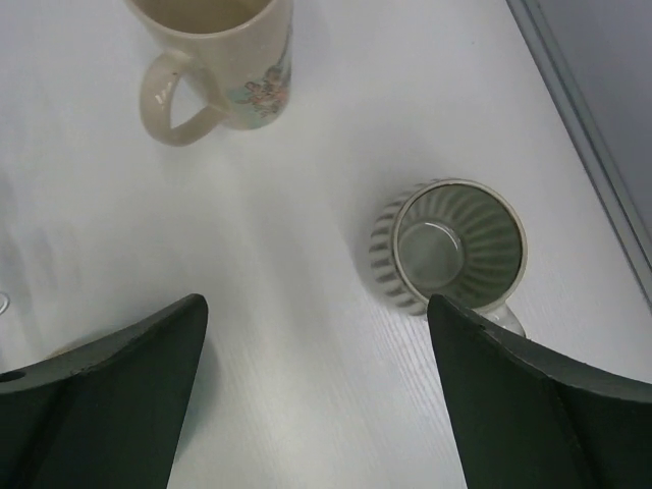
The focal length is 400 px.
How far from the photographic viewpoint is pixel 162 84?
21.4cm

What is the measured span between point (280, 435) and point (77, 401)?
0.870ft

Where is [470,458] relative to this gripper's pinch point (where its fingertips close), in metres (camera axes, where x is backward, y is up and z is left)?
(0.041, -0.038, -0.043)

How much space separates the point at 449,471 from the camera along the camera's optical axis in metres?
0.307

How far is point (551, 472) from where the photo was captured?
0.232 feet

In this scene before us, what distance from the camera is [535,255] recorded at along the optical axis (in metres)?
0.329

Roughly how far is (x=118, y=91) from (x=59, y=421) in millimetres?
346

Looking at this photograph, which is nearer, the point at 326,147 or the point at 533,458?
the point at 533,458

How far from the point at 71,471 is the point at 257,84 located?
243 mm

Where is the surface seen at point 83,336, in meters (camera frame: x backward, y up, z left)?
(-0.315, -0.071, 0.194)

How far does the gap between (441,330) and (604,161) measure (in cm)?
30.7

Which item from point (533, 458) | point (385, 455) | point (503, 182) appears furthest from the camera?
point (503, 182)

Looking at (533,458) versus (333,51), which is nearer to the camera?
(533,458)

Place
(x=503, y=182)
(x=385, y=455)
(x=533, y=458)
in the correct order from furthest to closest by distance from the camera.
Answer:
(x=503, y=182) → (x=385, y=455) → (x=533, y=458)

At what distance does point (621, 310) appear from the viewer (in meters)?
0.325

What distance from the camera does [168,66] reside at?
214 millimetres

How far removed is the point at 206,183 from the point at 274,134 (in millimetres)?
70

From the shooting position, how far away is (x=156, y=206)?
32.9 cm

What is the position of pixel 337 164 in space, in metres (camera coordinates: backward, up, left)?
(-0.335, 0.070, -0.010)

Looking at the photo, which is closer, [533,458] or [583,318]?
[533,458]

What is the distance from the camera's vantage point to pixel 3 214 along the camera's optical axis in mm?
326

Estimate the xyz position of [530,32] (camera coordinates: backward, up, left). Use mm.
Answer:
(-355, 194, -184)

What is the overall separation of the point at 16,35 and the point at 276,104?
244 mm

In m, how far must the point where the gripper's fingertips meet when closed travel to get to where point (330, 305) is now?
0.174

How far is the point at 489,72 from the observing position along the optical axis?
34.8cm

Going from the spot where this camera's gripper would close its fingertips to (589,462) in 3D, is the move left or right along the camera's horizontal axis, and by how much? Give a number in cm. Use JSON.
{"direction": "right", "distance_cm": 4.5}

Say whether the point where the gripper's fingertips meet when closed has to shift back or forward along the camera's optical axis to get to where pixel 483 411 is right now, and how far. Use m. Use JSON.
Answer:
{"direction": "back", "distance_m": 0.050}
